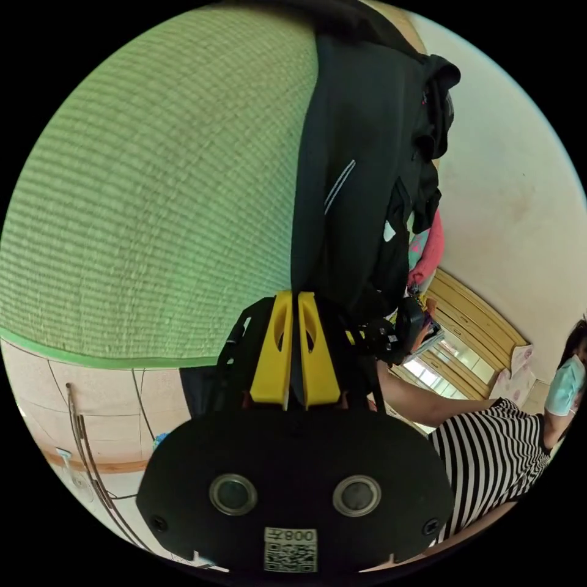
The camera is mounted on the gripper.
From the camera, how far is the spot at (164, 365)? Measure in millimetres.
about 150 millimetres
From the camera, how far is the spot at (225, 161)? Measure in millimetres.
about 105 millimetres
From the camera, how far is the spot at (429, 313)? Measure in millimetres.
about 660 millimetres
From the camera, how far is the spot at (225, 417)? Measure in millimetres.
about 48 millimetres
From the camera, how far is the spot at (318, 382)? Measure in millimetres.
about 67 millimetres
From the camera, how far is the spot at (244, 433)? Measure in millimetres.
about 44 millimetres
